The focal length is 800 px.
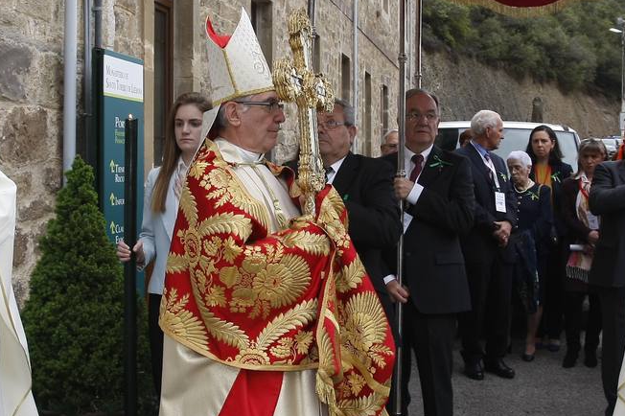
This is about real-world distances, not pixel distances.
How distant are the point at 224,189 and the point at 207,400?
72 cm

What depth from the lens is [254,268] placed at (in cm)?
267

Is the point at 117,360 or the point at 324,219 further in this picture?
the point at 117,360

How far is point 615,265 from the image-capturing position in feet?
16.1

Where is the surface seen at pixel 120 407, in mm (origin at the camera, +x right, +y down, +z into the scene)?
(-950, 983, 3935)

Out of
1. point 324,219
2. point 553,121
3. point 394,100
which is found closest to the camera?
point 324,219

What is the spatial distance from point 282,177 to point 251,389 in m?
0.84

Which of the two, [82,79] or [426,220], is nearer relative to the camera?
[426,220]

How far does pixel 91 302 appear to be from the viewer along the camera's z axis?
388 cm

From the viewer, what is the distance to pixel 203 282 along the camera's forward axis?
275 cm

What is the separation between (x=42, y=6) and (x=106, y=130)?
0.86 m

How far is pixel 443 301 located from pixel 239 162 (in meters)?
1.52

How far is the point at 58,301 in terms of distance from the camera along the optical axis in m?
3.85

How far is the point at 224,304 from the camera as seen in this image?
2.73 m

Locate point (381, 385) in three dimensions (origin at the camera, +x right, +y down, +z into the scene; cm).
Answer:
(24, 63, 287)

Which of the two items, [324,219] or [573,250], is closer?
[324,219]

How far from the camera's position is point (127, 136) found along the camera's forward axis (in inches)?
139

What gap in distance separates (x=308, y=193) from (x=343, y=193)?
0.76 metres

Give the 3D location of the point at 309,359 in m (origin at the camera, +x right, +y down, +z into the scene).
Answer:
(-0.01, 0.53, 2.79)

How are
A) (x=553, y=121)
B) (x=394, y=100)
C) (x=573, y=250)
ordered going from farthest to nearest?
(x=553, y=121) → (x=394, y=100) → (x=573, y=250)

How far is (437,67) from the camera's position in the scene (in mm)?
32966

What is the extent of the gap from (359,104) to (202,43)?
9025 millimetres

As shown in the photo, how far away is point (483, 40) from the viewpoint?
38743mm
